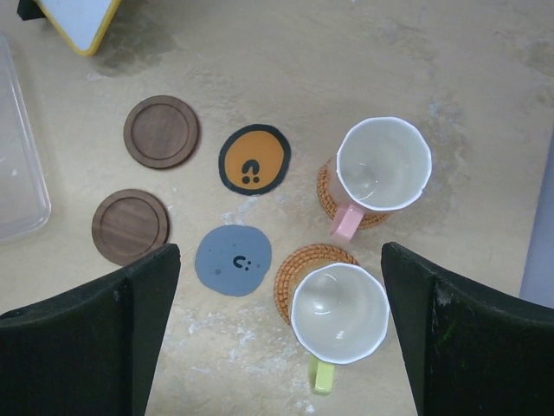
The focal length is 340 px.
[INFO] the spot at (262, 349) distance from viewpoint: 15 inches
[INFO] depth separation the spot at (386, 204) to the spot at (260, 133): 3 inches
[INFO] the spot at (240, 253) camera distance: 16 inches
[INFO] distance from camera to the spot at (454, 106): 17 inches
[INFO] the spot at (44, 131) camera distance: 16 inches
